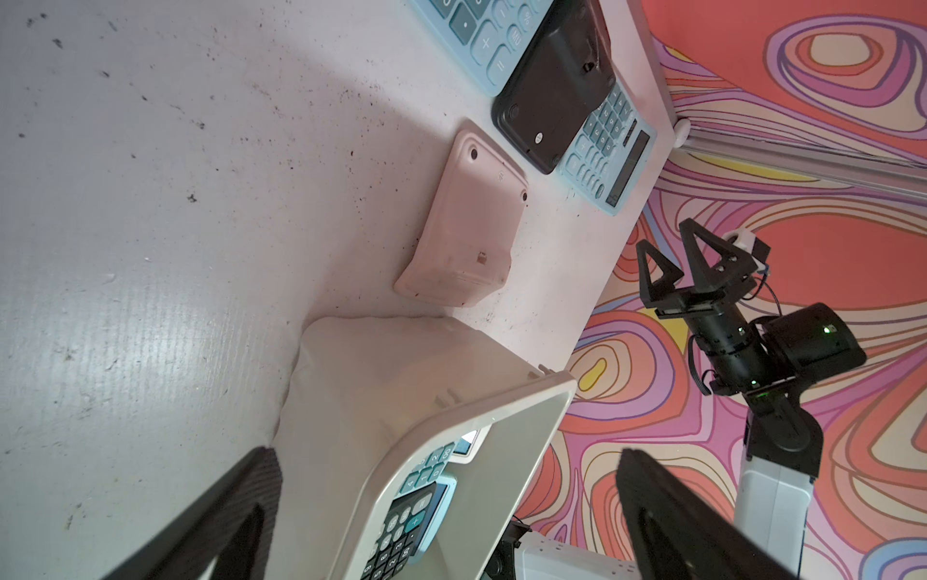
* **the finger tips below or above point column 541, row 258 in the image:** below
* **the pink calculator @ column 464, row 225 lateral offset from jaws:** 0.1 centimeters to the left
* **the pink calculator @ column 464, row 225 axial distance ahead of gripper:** 21.1 centimeters
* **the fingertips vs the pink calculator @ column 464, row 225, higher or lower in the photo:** lower
